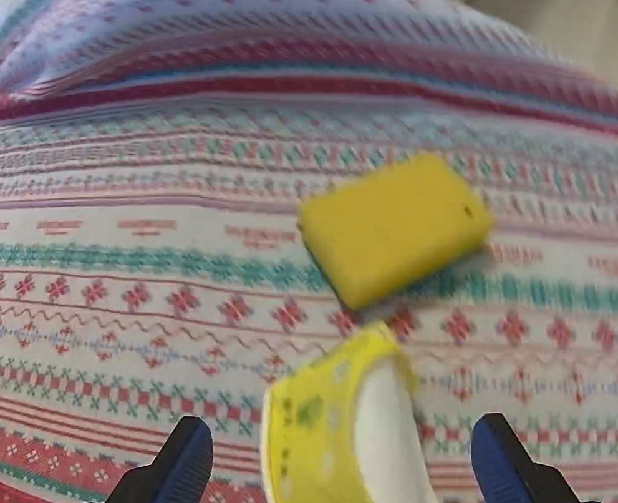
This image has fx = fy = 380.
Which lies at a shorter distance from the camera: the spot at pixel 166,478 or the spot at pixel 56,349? I'd say the spot at pixel 166,478.
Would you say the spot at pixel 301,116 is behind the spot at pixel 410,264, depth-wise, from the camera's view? Yes.
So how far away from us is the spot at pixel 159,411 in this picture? I'd estimate 18.3 cm.
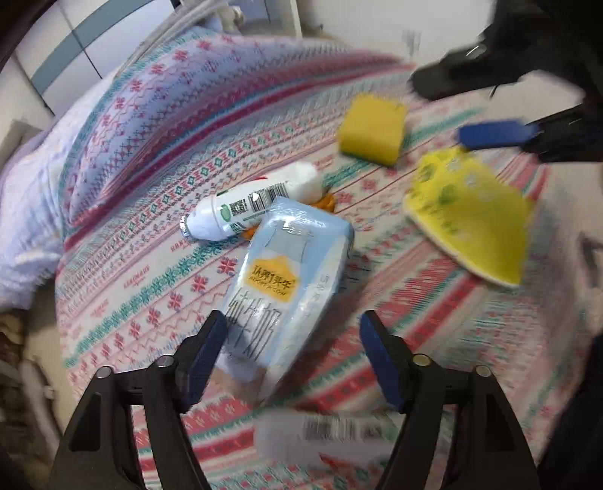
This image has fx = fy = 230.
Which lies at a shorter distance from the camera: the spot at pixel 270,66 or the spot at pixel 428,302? I'd say the spot at pixel 428,302.
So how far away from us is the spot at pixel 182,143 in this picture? I'd estimate 22.1 cm.
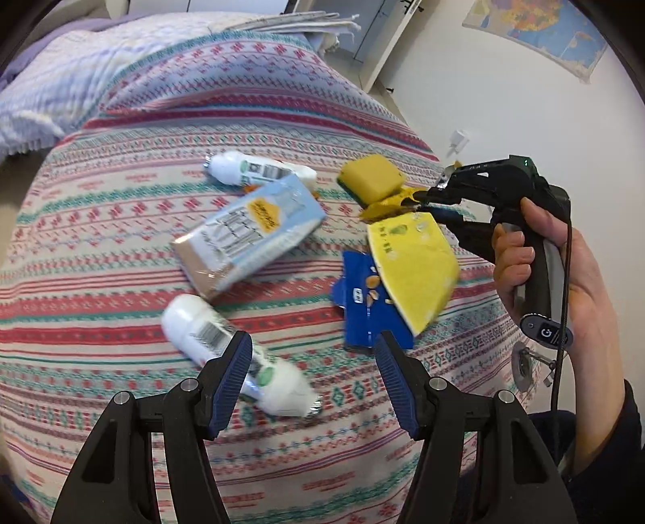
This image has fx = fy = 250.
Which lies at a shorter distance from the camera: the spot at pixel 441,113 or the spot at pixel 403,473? I'd say the spot at pixel 403,473.
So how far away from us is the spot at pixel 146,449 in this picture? I'd estimate 5.1 cm.
